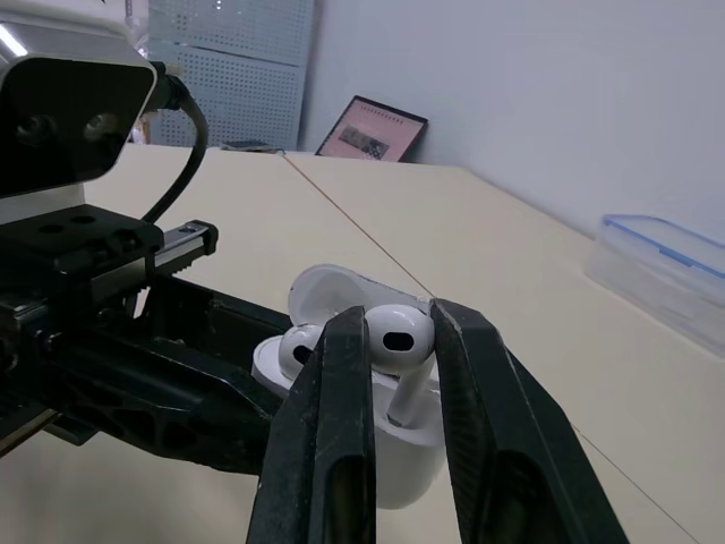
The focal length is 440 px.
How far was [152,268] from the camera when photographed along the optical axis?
5.27 inches

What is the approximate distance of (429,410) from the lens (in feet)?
0.320

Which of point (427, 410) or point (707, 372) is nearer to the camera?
point (427, 410)

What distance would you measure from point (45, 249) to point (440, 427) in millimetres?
103

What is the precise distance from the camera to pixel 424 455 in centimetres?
9.7

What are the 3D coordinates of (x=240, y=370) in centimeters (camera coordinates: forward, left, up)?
(10.1, 2.8, -2.2)

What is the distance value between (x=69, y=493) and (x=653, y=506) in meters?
0.305

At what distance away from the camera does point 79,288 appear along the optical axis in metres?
0.106

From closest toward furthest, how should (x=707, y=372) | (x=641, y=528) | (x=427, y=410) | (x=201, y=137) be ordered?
(x=427, y=410) → (x=201, y=137) → (x=641, y=528) → (x=707, y=372)

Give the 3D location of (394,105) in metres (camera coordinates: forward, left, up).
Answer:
(1.008, -0.071, 0.386)

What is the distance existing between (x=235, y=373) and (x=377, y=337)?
0.111ft

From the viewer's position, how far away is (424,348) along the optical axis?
9.2 cm

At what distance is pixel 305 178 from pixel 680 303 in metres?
0.490

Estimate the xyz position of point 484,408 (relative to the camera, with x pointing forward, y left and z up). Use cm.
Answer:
(6.3, -1.7, -1.9)

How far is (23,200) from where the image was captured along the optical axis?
116 millimetres

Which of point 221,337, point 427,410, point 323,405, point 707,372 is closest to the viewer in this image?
point 323,405

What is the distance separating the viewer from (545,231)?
2.188 ft

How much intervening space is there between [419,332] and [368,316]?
11 millimetres

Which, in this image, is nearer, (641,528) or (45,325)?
(45,325)

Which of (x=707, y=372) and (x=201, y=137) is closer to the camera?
(x=201, y=137)

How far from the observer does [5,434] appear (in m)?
0.101

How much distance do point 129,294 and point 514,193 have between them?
0.763 m

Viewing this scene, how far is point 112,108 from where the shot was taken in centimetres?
11.1
